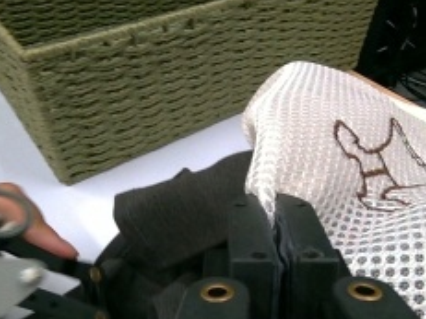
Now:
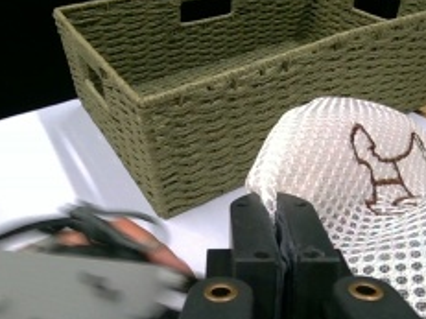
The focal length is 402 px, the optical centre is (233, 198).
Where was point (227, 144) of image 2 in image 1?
[132, 106]
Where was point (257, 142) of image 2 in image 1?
[166, 104]
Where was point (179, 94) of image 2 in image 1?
[70, 49]
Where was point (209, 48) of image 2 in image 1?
[125, 5]
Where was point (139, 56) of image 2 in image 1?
[45, 8]
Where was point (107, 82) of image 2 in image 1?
out of view
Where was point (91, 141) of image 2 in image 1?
out of view
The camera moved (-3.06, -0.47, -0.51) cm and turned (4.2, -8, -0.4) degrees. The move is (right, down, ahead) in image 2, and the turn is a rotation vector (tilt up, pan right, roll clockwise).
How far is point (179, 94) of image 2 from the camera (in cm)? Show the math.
Same point in image 1: (70, 49)
Lens distortion: small
Corrected for the turn = (70, 49) rotated by (-4.2, 8, 0.4) degrees = (136, 87)
Disparity in x = 136 − 179 = -43 px
Pixels from centre = 136 − 233 = -97 px
Depth = (focal length × move right − pixels from centre × move ahead) / disparity = (402 × (-3.06) − (-97) × (-0.51)) / (-43) = (-1230.12 − 49.47) / (-43) = -1279.59 / (-43) = 29.8 cm
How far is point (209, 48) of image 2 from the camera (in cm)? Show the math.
Same point in image 1: (125, 5)
Lens distortion: small
Corrected for the turn = (125, 5) rotated by (-4.2, 8, 0.4) degrees = (187, 44)
Disparity in x = 187 − 209 = -22 px
Pixels from centre = 187 − 233 = -46 px
Depth = (focal length × move right − pixels from centre × move ahead) / disparity = (402 × (-3.06) − (-46) × (-0.51)) / (-22) = (-1230.12 − 23.46) / (-22) = -1253.58 / (-22) = 57.0 cm
